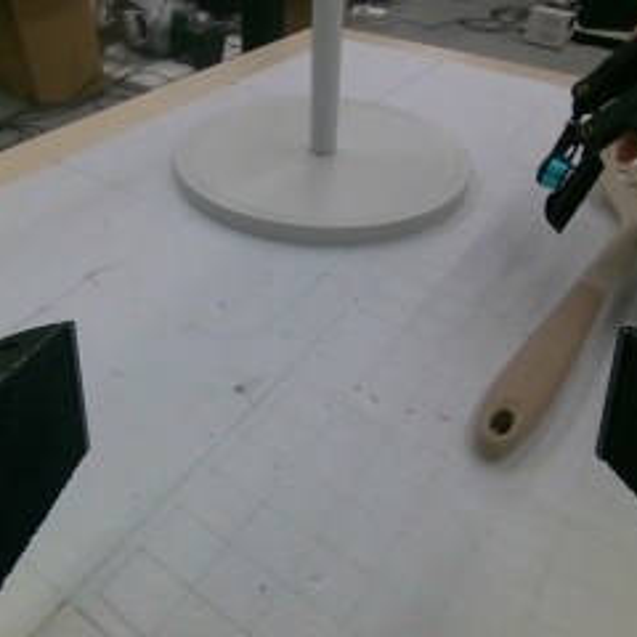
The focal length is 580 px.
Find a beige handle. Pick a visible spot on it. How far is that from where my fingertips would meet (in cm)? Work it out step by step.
Where the fingertips would meet: at (333, 356), depth ≈ 11.4 cm
Beige handle: at (521, 396), depth ≈ 24.0 cm
Forward = object depth - fingertip depth = 24.0 - 11.4 = 12.6 cm
Right of the fingertips ≈ 8.9 cm
Down from the fingertips ≈ 2.5 cm
Total distance = sqrt(forward^2 + right^2 + down^2) = sqrt(12.6^2 + 8.9^2 + 2.5^2) = 15.6 cm
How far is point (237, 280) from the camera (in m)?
0.322
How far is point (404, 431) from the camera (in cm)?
24.5
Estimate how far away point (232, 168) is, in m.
0.393
